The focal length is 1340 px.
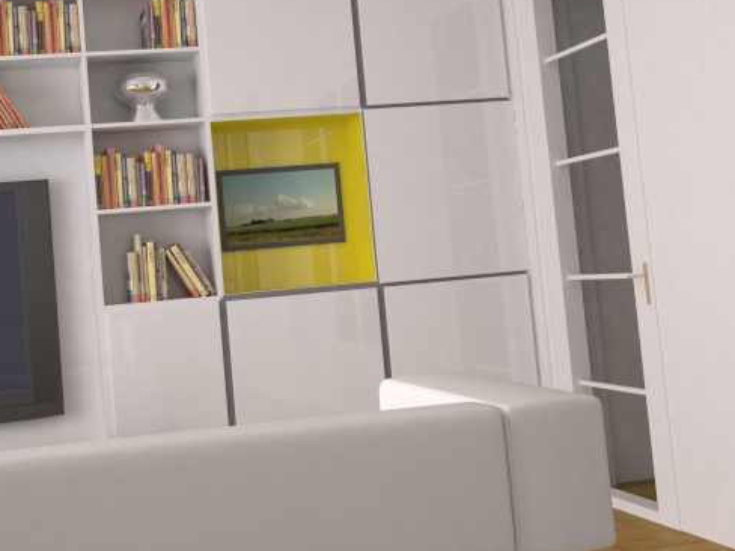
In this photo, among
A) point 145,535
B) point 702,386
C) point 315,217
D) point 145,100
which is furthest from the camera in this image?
point 315,217

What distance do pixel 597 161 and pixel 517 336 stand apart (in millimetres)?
907

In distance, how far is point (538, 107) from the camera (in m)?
6.11

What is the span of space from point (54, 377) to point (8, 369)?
21 cm

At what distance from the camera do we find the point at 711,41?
4.64 meters

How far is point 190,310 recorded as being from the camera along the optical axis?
236 inches

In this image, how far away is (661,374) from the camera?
5.25 m

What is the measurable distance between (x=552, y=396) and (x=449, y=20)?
4.21 meters

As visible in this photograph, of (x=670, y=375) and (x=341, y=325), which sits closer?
(x=670, y=375)

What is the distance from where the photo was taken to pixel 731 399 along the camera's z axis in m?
4.80

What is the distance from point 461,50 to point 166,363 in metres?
2.03

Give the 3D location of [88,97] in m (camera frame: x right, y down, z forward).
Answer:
(-1.25, -0.80, 5.89)

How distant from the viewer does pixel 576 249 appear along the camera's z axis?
20.0ft

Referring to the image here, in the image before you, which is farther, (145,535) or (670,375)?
(670,375)

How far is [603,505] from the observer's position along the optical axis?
2369 mm

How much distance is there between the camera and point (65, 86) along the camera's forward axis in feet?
20.2

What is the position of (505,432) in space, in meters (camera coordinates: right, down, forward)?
(0.23, 0.27, 2.33)

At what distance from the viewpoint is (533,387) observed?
2575mm

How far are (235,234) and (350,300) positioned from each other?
65cm

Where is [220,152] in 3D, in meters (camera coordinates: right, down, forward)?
(-0.70, -0.59, 6.34)

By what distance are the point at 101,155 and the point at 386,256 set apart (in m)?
1.41

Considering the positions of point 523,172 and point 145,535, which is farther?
point 523,172

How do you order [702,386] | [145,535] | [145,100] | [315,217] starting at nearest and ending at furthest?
1. [145,535]
2. [702,386]
3. [145,100]
4. [315,217]
